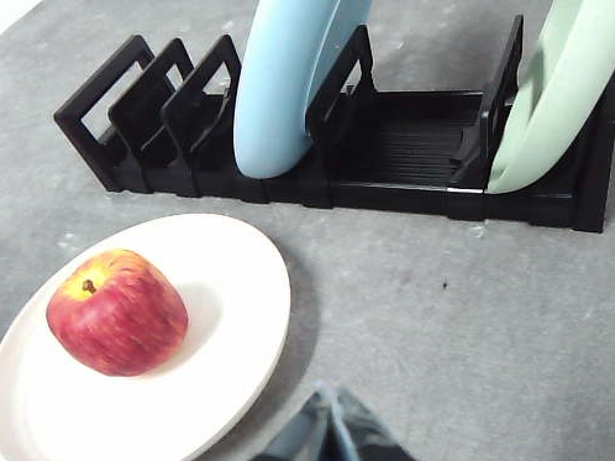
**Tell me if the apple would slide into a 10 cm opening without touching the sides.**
yep

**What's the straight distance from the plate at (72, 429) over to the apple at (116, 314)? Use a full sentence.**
The segment joining the plate at (72, 429) and the apple at (116, 314) has a length of 9 cm.

